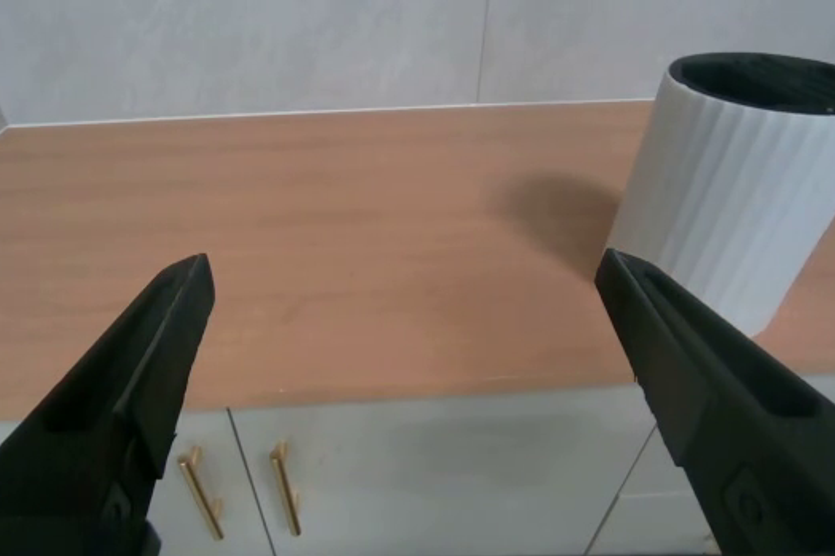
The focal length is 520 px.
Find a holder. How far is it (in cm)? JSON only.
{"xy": [746, 182], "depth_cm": 34.3}
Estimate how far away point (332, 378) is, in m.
0.412
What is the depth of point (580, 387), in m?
0.410
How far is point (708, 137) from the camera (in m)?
0.349
